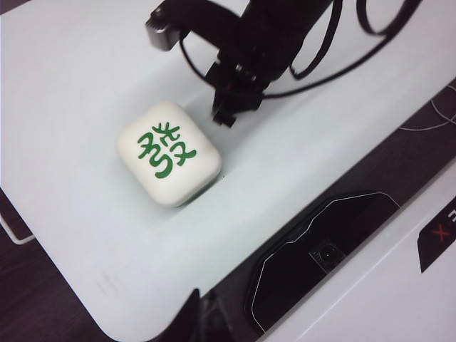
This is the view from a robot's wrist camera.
From the viewpoint of this photo, the tile at 169,152 is 35.3cm away.
The sideways correction needed to align the end effector with the tile at 169,152 is 6.4cm left.
